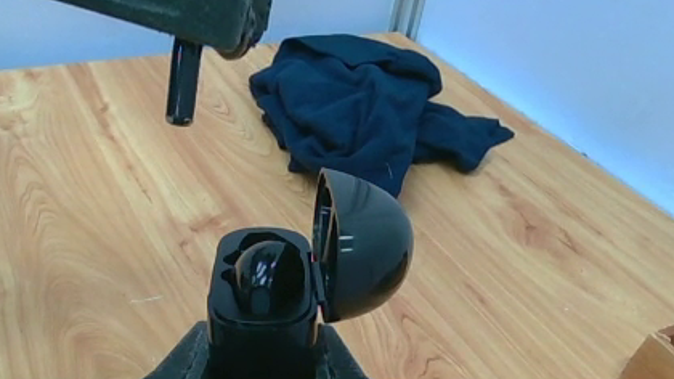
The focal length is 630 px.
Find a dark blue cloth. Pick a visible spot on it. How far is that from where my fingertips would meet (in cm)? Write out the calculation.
Where the fingertips would meet: at (266, 340), depth ~ 14.9 cm
Dark blue cloth: at (342, 100), depth ~ 56.3 cm
Forward = object depth - fingertip depth = 56.3 - 14.9 = 41.4 cm
Right of the fingertips ~ 5.0 cm
Down from the fingertips ~ -16.1 cm
Distance = sqrt(forward**2 + right**2 + down**2) = sqrt(41.4**2 + 5.0**2 + (-16.1)**2) = 44.7 cm
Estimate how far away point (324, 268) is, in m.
0.113
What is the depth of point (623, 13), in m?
0.623
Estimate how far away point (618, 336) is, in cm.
45.8
